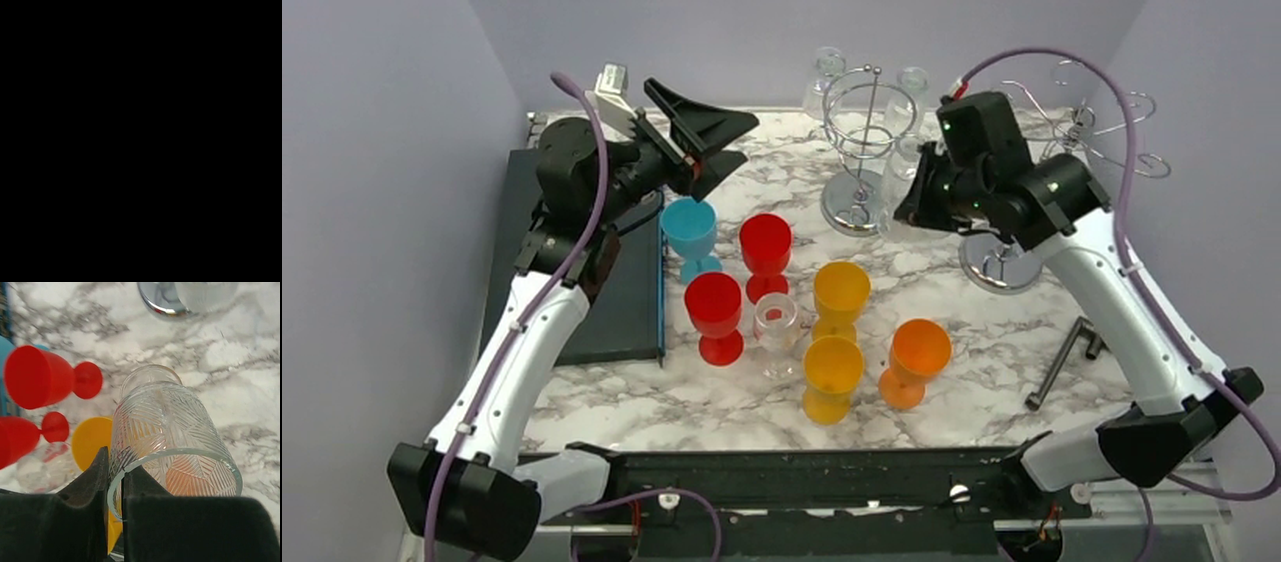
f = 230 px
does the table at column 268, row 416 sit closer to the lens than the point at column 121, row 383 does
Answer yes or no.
Yes.

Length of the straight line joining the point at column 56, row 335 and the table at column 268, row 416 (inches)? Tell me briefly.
My estimate is 16.8 in.

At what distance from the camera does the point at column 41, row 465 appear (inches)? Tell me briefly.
It's 16.5 in away.

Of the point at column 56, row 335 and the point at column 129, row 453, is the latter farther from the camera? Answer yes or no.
No.

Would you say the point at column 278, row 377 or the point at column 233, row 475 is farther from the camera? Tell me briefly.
The point at column 278, row 377 is the more distant one.

